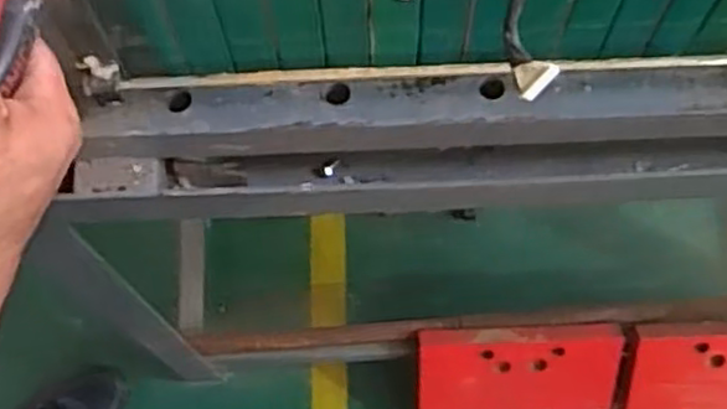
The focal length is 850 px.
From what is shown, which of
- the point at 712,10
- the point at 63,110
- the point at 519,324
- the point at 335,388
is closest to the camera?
the point at 63,110

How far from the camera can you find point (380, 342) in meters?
1.133

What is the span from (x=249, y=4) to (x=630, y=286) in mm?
913

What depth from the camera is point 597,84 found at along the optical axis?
585 mm

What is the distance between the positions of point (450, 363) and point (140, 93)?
0.667 meters

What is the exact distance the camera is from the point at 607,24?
56.4 cm

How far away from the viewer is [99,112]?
58.7 cm

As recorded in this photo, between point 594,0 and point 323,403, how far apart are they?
0.834 metres

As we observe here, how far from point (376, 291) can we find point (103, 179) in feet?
2.496

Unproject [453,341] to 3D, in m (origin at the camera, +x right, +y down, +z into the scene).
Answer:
(0.119, 0.181, 1.114)

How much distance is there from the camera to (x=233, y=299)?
133.8 cm

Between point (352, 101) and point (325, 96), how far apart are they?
0.066 feet

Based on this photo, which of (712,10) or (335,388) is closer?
(712,10)

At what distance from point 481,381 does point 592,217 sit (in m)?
0.378

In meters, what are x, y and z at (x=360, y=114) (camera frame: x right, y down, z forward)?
(-0.002, -0.062, 0.582)

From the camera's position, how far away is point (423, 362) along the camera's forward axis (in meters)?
1.132

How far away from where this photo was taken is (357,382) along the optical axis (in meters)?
1.250

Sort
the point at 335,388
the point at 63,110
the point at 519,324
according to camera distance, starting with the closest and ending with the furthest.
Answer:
the point at 63,110, the point at 519,324, the point at 335,388

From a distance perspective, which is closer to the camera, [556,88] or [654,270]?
[556,88]

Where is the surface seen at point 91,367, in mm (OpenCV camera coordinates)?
(-393, 236, 1239)

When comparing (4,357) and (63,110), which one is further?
(4,357)

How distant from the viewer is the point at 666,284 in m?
1.288

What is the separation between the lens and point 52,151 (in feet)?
1.058
